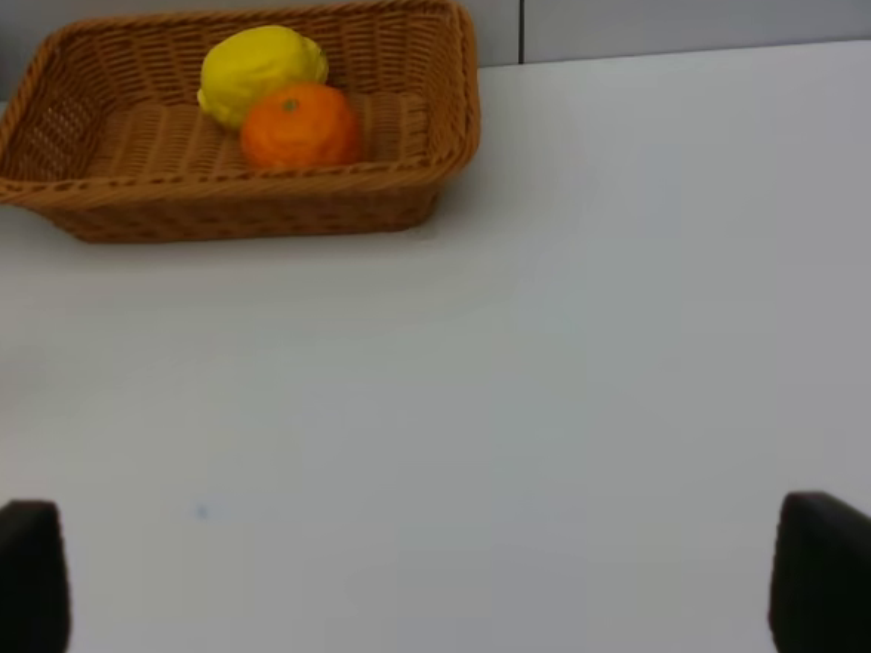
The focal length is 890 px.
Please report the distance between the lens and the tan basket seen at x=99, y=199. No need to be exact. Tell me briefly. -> 0.51 m or so.
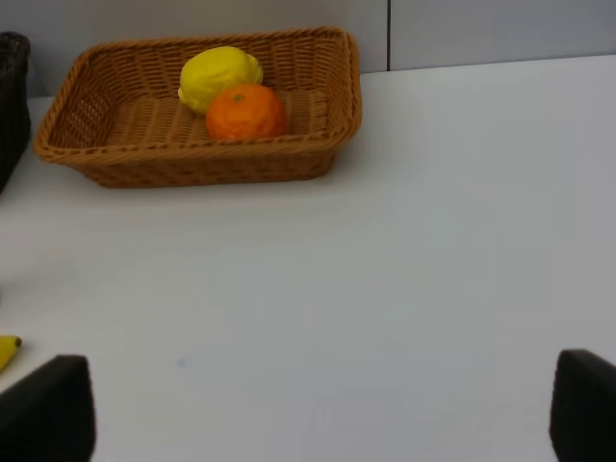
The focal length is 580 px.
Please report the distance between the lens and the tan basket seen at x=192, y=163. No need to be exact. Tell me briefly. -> 0.53 m or so.
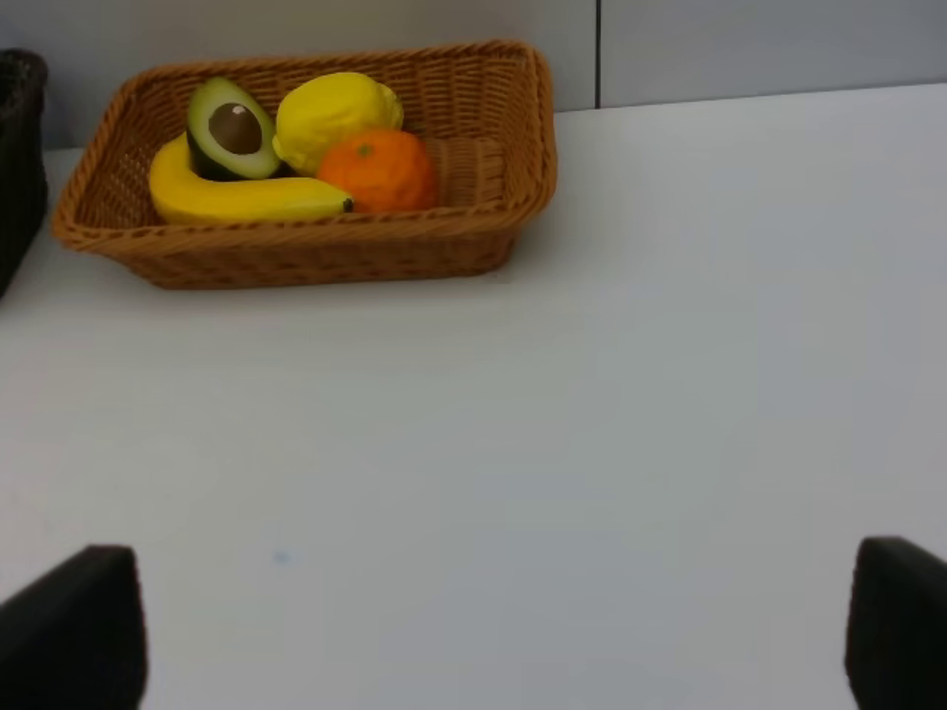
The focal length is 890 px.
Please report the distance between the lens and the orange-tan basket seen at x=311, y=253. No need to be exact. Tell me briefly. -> 0.53 m or so.
